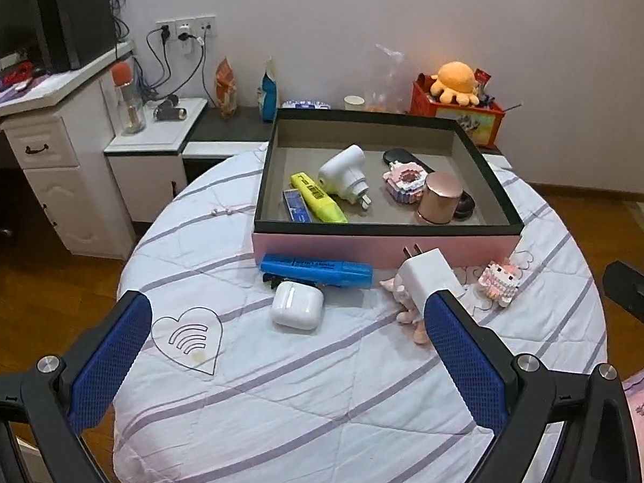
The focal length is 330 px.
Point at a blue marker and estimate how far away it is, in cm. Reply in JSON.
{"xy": [320, 272], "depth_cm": 29.0}
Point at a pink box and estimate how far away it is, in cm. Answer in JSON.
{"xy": [306, 136], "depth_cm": 48.6}
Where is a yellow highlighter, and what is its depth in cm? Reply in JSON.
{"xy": [320, 204], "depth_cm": 36.6}
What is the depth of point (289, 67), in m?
1.22
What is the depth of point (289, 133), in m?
0.48
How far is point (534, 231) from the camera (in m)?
0.34
